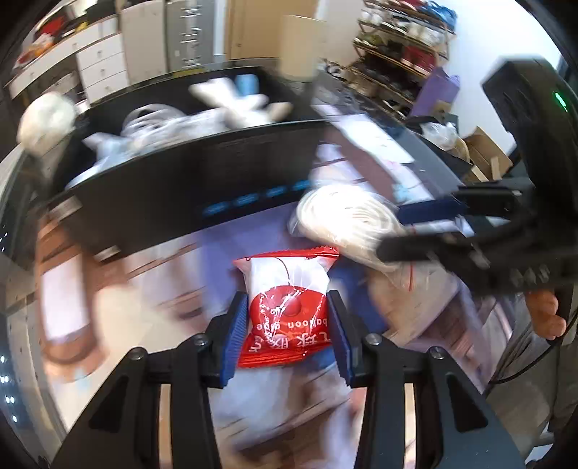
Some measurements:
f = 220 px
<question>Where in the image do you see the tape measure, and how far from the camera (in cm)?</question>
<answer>I can't answer that: there isn't a tape measure in the photo.</answer>
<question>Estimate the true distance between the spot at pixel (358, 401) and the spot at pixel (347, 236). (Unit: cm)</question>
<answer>approx 11.3 cm</answer>
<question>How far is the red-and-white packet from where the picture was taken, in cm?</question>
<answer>It's about 11.8 cm away.</answer>
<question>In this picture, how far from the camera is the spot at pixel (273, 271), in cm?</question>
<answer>Somewhere near 12.9 cm.</answer>
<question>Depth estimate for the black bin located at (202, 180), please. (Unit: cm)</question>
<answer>Depth: 11.3 cm.</answer>
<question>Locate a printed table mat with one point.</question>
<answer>(151, 314)</answer>
